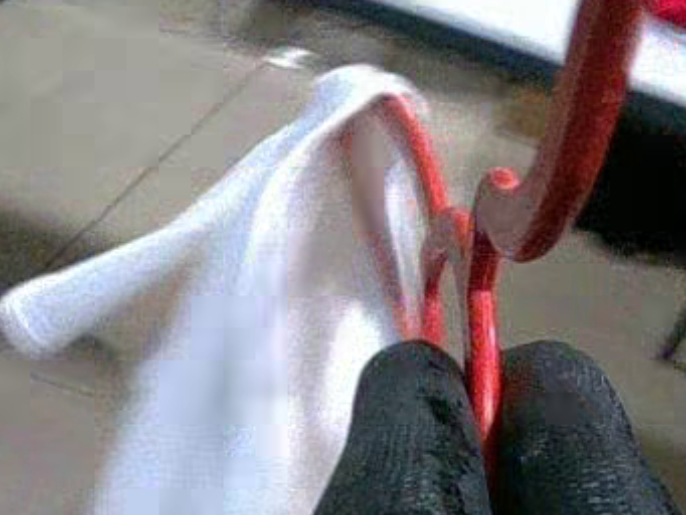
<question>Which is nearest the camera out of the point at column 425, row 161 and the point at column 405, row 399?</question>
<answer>the point at column 405, row 399</answer>
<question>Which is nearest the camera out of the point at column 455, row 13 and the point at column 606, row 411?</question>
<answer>the point at column 606, row 411</answer>
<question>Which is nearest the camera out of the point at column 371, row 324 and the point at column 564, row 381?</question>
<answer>the point at column 564, row 381</answer>
